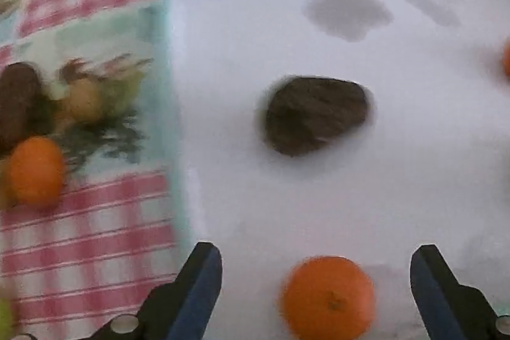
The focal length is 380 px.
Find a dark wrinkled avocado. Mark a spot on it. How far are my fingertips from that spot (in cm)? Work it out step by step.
Where the fingertips would meet: pixel (311, 247), depth ≈ 13.1 cm
Dark wrinkled avocado: pixel (315, 114), depth ≈ 16.6 cm
Ahead = object depth - fingertip depth = 16.6 - 13.1 = 3.5 cm
Right of the fingertips ≈ 0.2 cm
Down from the fingertips ≈ -5.0 cm
Distance = √(ahead² + right² + down²) = √(3.5² + 0.2² + (-5.0)²) = 6.1 cm
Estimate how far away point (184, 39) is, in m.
0.212
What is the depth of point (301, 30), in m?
0.225
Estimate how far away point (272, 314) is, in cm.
15.6
